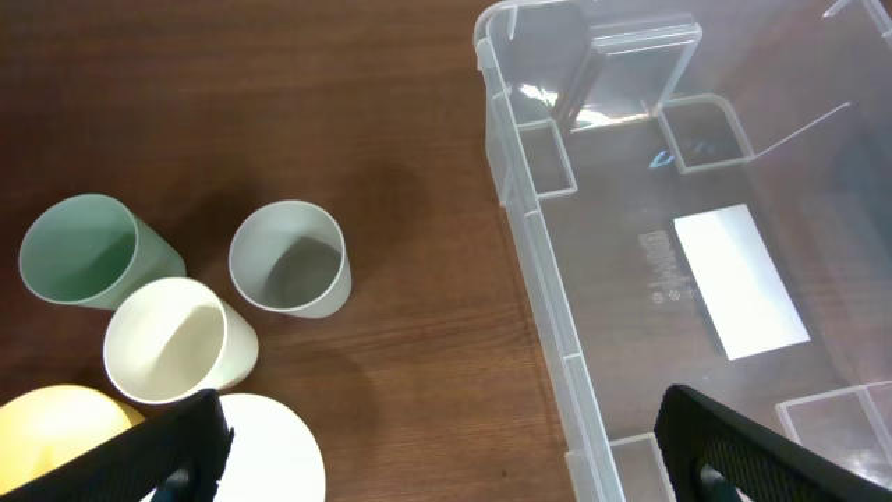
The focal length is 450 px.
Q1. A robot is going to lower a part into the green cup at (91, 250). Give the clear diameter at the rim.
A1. Roughly 74 millimetres.

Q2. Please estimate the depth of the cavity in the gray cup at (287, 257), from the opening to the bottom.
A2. Roughly 82 millimetres.

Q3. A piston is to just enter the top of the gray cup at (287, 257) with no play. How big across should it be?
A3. Roughly 72 millimetres.

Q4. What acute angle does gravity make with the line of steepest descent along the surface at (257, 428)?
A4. Roughly 42 deg.

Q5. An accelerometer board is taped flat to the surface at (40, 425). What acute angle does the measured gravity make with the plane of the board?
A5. Roughly 23 deg.

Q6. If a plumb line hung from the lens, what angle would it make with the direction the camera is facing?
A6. Roughly 19 deg.

